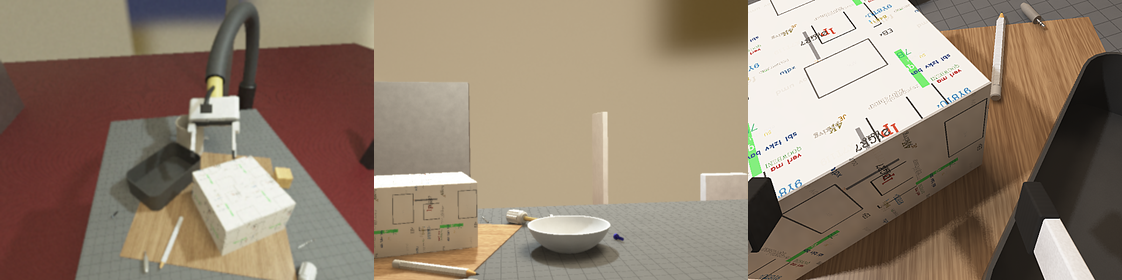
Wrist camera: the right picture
Operator: Does the pencil at <998, 59> appear closer to the camera than the point at <846, 277> in this picture? (Y/N)
Robot: N
Operator: what is distance of the box at <853, 121> to the camera
Robot: 13.3 cm
Operator: depth check: the plug at <1031, 14> vs the point at <829, 2>, which is farther
Robot: the plug at <1031, 14>
